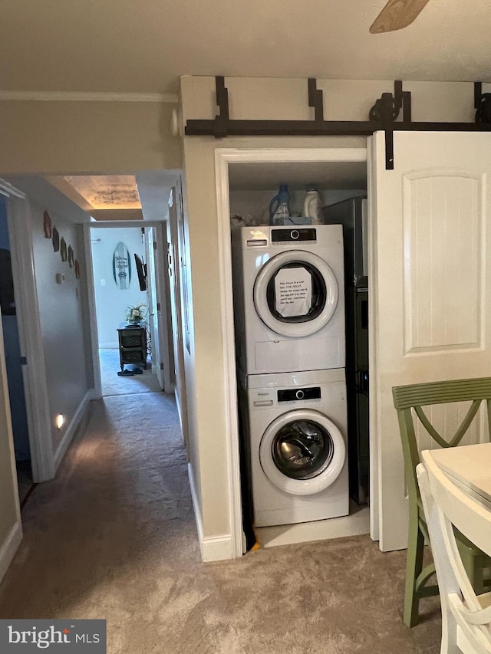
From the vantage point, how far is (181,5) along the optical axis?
158 cm

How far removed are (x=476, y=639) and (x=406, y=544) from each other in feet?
4.20

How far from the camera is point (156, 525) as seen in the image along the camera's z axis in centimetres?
267

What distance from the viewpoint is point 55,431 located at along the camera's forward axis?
3615 mm

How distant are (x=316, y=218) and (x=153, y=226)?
3087 mm

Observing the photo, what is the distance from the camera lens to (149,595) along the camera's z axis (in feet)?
6.88

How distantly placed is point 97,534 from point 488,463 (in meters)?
2.04

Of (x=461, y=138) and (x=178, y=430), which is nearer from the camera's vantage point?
(x=461, y=138)

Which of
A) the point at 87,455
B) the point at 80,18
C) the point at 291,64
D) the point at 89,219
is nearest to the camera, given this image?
the point at 80,18

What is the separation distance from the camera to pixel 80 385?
190 inches

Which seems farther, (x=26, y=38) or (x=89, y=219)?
(x=89, y=219)

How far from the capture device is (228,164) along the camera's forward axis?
7.26 feet

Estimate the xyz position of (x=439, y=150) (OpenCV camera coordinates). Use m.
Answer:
(0.89, -0.81, 2.21)

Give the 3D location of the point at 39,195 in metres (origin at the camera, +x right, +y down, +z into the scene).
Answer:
(-1.42, -0.90, 3.31)

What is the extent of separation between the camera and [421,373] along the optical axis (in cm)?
231

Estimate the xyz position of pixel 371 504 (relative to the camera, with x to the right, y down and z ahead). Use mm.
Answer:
(639, 902, 2434)

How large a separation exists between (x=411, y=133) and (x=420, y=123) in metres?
0.15

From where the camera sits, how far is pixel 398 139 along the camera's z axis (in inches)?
86.0

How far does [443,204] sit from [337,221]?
29.2 inches

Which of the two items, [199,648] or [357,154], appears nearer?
[199,648]

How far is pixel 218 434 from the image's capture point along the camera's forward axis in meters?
2.31

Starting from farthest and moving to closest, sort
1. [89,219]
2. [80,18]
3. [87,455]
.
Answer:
[89,219]
[87,455]
[80,18]

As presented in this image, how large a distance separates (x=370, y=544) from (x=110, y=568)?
129cm
